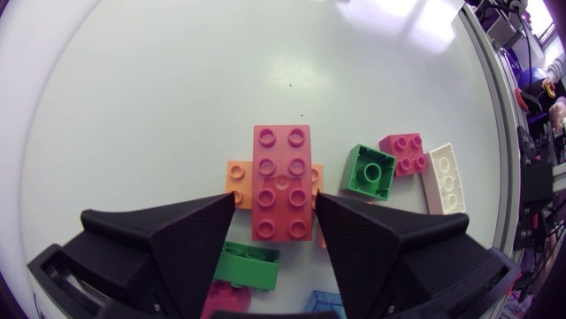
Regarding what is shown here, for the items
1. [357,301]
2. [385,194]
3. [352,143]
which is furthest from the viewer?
[352,143]

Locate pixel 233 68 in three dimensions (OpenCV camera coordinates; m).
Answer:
(-0.037, -0.068, 0.171)

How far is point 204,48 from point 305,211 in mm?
178

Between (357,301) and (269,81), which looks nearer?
(357,301)

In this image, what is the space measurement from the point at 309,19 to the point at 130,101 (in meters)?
0.21

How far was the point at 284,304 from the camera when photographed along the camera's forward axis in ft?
0.39

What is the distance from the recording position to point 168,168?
15.0 centimetres

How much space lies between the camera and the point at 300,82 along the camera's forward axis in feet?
0.54

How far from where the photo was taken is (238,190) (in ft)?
0.41

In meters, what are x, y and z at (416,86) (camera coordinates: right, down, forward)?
(0.145, -0.059, 0.161)

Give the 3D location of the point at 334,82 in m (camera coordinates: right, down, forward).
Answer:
(0.053, -0.053, 0.163)

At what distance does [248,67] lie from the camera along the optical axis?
171 millimetres

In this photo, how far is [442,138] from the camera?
0.478 ft

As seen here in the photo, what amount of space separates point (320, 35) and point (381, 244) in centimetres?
19.1

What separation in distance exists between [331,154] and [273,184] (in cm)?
6.4

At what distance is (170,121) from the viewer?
0.16m

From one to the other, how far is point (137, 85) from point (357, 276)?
24.3 cm

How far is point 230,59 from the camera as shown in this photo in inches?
6.86

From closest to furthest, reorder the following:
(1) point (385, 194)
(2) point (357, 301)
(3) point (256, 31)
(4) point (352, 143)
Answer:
(2) point (357, 301)
(1) point (385, 194)
(4) point (352, 143)
(3) point (256, 31)

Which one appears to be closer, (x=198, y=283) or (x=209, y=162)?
(x=198, y=283)

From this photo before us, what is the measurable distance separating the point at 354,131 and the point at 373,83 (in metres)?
0.05

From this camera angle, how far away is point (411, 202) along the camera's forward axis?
5.26 inches

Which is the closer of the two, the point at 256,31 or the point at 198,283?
the point at 198,283
